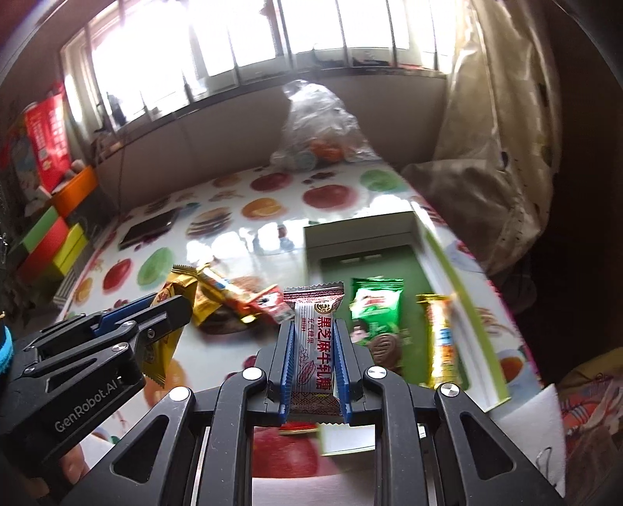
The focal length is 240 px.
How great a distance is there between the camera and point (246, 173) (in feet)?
1.82

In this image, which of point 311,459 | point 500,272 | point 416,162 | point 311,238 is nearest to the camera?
point 311,459

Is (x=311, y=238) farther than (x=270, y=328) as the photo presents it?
Yes

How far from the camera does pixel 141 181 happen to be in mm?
550

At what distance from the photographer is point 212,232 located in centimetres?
38.7

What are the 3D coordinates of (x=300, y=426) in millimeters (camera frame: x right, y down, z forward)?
(-8, 133, 166)

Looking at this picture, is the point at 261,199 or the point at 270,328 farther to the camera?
the point at 261,199

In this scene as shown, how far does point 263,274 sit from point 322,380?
215 mm

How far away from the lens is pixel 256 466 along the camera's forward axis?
0.14 m

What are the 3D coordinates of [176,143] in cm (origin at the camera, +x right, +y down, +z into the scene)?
(-36.8, -33.2, 52.1)

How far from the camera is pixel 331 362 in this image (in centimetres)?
10.1

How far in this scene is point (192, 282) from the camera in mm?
137

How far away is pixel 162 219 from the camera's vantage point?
0.45 m

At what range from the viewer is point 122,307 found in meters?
0.12

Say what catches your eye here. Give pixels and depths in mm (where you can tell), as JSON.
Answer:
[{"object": "gold bar", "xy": [442, 343], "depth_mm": 168}, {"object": "white sesame nougat", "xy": [314, 352], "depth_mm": 103}, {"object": "pale curtain", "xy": [502, 129]}, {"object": "green chocolate wafer pack", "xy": [376, 311], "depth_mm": 214}, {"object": "green box", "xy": [460, 296], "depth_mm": 197}, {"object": "barred window", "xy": [273, 47]}]

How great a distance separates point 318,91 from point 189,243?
14.65 inches

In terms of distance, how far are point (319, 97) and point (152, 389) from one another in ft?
1.76

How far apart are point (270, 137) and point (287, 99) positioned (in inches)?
4.40
